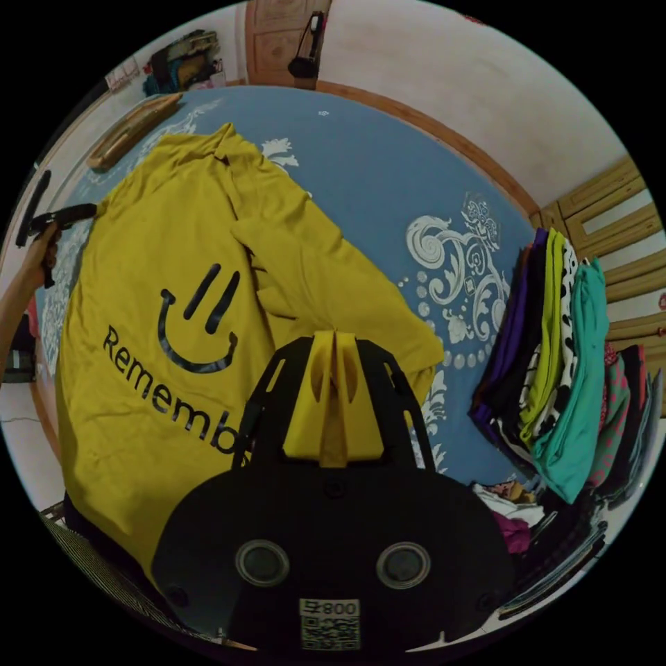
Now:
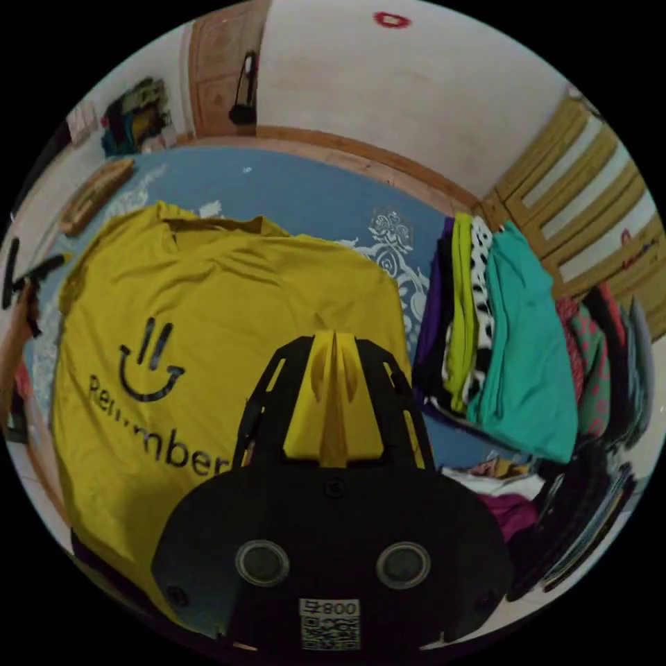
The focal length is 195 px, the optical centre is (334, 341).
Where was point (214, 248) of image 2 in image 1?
[282, 190]
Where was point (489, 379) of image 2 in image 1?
[562, 419]
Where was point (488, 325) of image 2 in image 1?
[572, 363]
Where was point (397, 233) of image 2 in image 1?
[486, 226]
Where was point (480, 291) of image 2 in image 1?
[567, 323]
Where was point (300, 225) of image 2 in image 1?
[390, 187]
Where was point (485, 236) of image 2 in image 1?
[573, 264]
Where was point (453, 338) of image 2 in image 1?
[539, 367]
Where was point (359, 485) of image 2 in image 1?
on the gripper
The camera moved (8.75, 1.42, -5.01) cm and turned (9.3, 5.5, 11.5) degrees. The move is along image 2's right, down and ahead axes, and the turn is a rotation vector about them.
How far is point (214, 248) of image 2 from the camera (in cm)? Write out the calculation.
Match in image 1: (282, 190)
Lens distortion: too large to triangulate
Estimated depth ≈ 30.6 cm
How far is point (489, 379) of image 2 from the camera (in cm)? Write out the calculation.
Match in image 1: (562, 419)
Lens distortion: too large to triangulate
Estimated depth ≈ 17.3 cm
